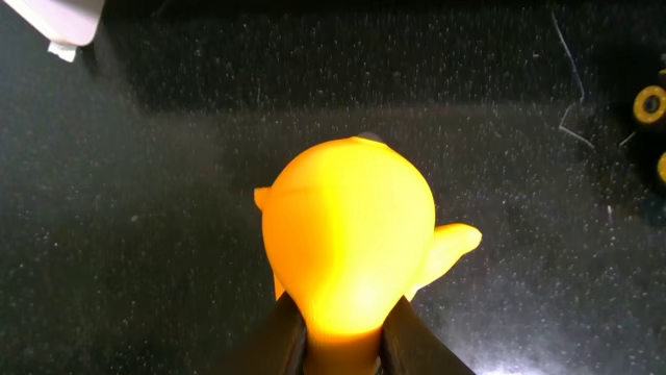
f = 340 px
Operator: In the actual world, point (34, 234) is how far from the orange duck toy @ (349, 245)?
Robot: Around 25.7 cm.
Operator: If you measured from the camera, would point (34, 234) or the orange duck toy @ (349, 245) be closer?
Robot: The orange duck toy @ (349, 245) is closest.
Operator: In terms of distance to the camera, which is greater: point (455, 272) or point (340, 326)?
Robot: I think point (455, 272).
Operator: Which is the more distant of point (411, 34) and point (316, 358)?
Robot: Point (411, 34) is further.
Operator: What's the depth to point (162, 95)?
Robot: 25.8 cm.
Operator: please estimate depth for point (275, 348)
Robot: That's 6.4 cm.
